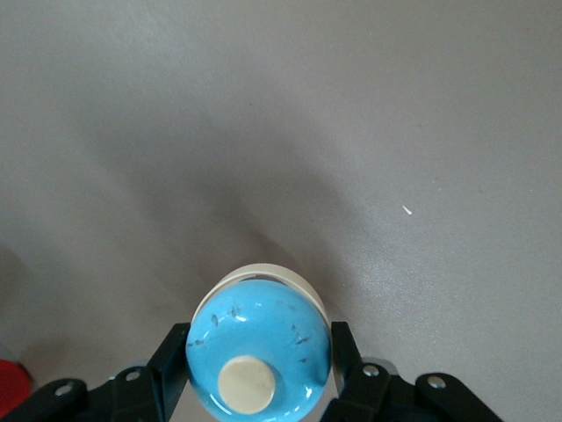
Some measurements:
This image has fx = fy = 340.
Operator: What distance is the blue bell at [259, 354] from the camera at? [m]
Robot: 0.116 m.
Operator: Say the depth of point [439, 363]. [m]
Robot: 0.184 m.
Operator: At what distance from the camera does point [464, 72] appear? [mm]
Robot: 182 mm.
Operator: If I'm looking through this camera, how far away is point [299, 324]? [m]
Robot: 0.122 m.
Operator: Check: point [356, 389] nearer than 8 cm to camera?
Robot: No.
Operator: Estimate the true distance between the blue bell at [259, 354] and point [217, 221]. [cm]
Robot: 9.0 cm.
